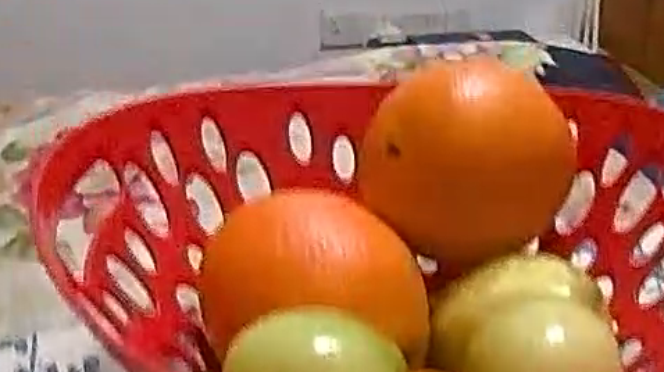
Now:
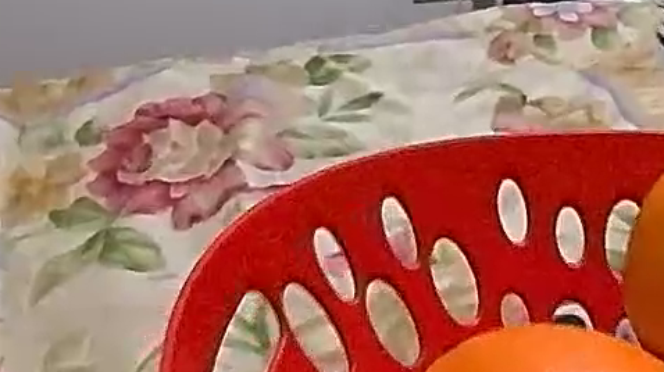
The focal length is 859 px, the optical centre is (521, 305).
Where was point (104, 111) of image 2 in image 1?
[28, 134]
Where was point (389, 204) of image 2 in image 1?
[207, 124]
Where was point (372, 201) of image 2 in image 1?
[194, 120]
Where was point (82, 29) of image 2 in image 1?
[11, 66]
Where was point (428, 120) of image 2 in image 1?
hidden
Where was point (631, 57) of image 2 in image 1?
hidden
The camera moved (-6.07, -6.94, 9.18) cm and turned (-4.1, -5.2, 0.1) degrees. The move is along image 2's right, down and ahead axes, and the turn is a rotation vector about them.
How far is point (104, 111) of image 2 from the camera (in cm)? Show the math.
Match in image 1: (28, 134)
Lens distortion: too large to triangulate
Estimated depth ≈ 100.8 cm
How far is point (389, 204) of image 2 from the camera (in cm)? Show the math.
Match in image 1: (207, 124)
Lens distortion: too large to triangulate
Estimated depth ≈ 24.9 cm
